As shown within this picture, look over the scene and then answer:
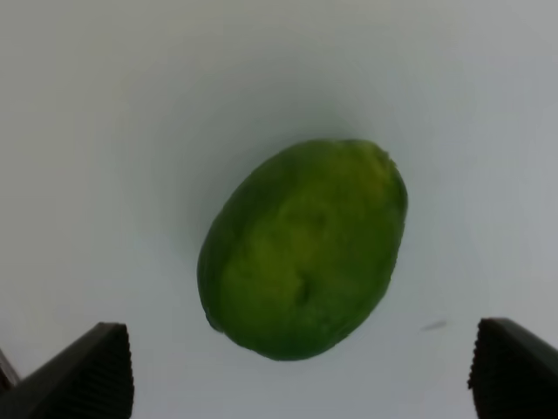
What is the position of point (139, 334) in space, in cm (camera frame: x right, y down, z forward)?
(-5.0, 4.7, 19.6)

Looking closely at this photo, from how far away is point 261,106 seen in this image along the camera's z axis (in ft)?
0.534

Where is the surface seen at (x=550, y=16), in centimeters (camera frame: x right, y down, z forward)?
(7.1, -4.9, 14.0)

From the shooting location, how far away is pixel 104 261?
7.33 inches

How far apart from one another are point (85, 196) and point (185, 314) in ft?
0.177

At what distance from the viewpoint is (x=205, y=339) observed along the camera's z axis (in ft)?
0.640

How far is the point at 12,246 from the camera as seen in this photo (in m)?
0.191

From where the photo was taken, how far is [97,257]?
0.186 meters

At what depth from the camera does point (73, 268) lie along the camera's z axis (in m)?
0.189

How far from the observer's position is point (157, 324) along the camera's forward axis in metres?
0.193

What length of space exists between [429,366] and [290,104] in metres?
0.108

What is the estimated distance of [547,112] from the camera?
151 millimetres

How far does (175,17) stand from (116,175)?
55mm

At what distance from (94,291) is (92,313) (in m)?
0.010

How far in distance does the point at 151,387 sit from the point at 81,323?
0.120ft

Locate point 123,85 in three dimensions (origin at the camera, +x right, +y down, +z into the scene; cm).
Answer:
(-4.7, -3.7, 16.4)

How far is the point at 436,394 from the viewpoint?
0.652 feet
